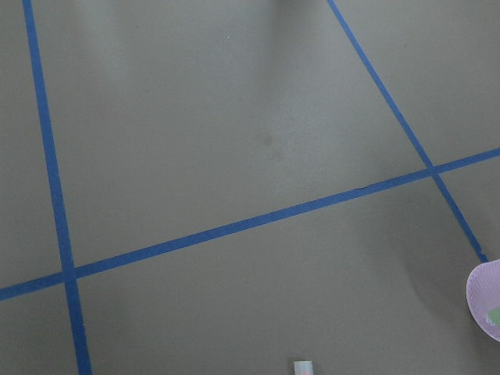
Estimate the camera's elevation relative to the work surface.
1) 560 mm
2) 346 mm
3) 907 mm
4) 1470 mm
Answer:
2
